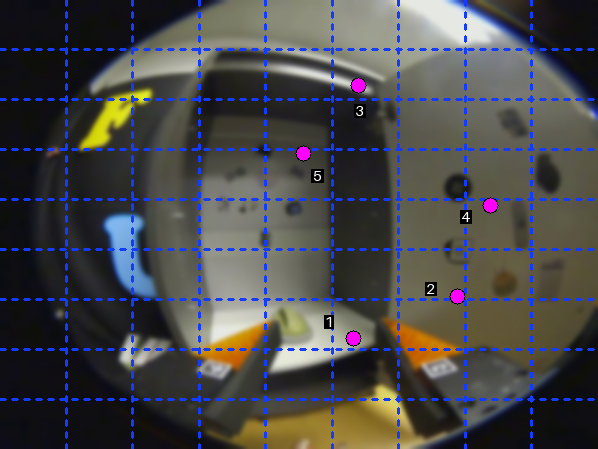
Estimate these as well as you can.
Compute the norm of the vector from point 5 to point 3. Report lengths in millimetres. 287mm
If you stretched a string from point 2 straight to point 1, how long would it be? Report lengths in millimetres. 228mm
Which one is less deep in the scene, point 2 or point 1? point 2
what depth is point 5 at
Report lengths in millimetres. 556mm
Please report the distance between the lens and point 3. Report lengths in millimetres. 305mm
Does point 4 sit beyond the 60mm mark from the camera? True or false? true
